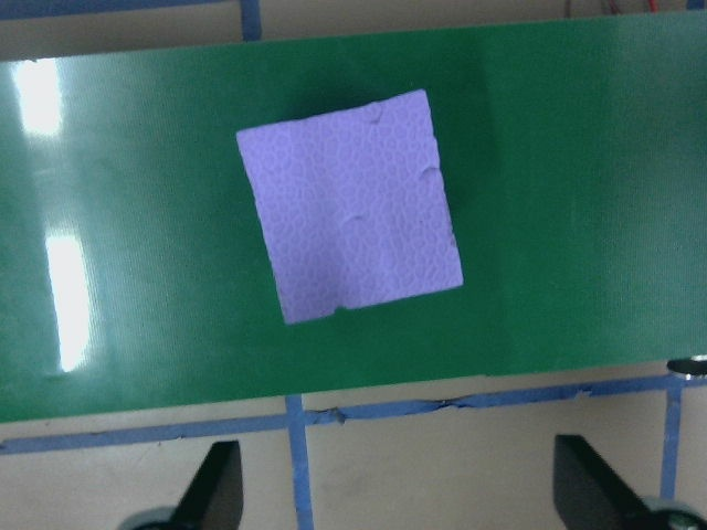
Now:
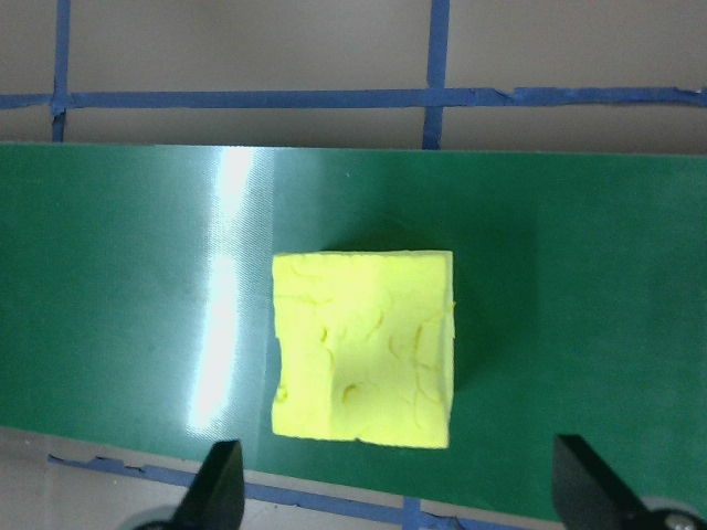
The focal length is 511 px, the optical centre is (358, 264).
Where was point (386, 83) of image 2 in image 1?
out of view
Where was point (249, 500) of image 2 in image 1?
[130, 446]
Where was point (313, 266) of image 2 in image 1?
moved
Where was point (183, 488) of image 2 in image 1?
[53, 452]
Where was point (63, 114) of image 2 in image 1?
out of view
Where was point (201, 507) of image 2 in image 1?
on the gripper
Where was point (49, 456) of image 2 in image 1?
out of view
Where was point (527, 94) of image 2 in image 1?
out of view
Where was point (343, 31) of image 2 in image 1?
out of view
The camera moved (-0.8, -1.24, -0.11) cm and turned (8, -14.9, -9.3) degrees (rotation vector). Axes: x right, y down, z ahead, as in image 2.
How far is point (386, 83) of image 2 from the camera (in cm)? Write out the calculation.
Match in image 1: out of view, so can't triangulate
Depth ~ 29.3 cm
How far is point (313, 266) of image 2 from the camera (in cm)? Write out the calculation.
Match in image 1: it moved, so can't triangulate
Depth ~ 18.3 cm
